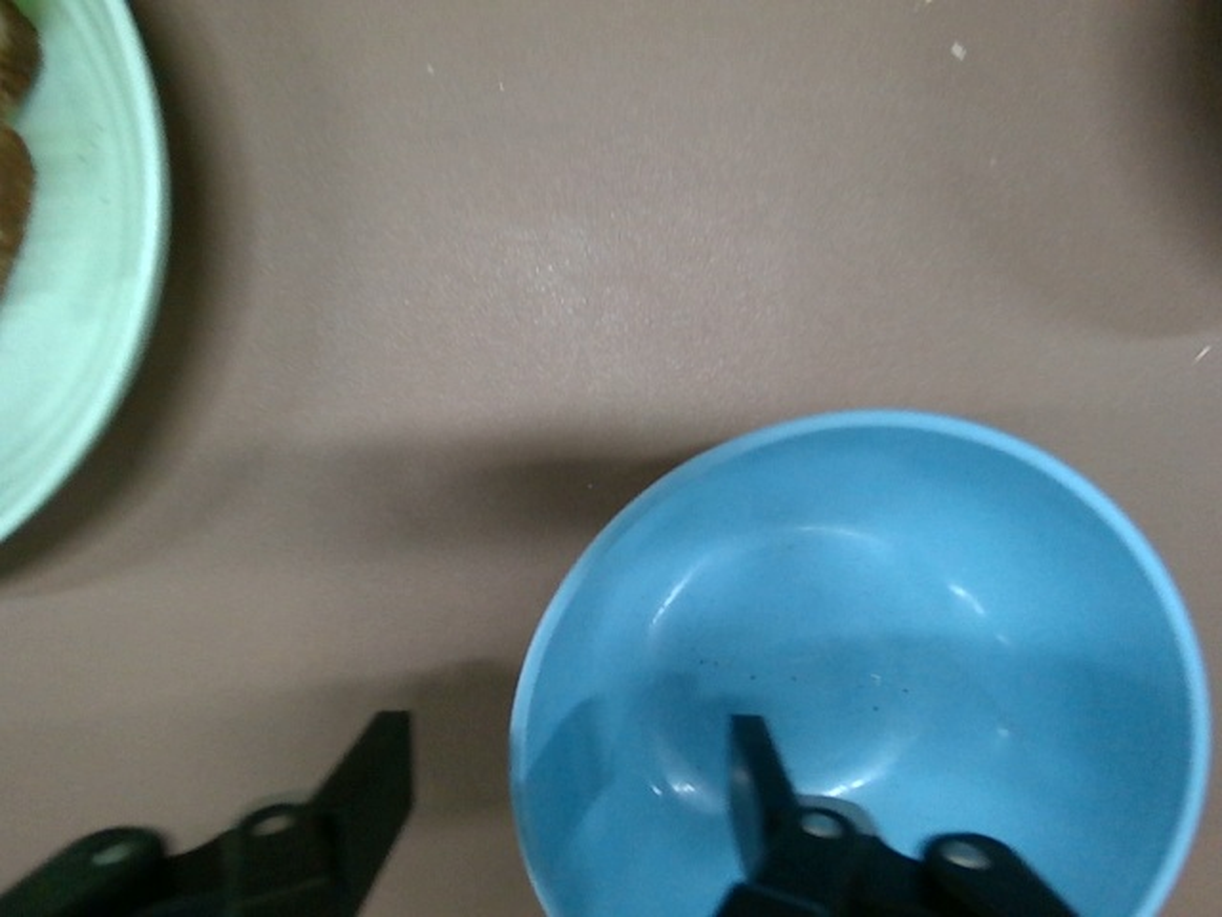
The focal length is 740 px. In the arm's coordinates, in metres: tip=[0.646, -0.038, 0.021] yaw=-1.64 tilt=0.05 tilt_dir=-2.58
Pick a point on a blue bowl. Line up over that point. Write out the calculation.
Blue bowl: at (961, 644)
Spot straight below the gripper: (570, 746)
Error right in the picture ≈ 0.092 m
Error up in the picture ≈ 0.017 m
Picture right, in the arm's axes = (cos(yaw), sin(yaw)) = (cos(-1.64), sin(-1.64)) = (-0.069, -0.998)
Picture up, in the arm's axes = (-sin(yaw), cos(yaw)) = (0.998, -0.069)
Move = error right × picture right + error up × picture up = 0.092 × (-0.069, -0.998) + 0.017 × (0.998, -0.069) = (0.011, -0.093) m
New position = tip + move = (0.646, -0.038) + (0.011, -0.093) = (0.657, -0.131) m
Distance to move = √(0.011² + (-0.093)²) = 0.094 m
Already lined up (within 0.02 m)? 0.094 ≥ 0.02, so no
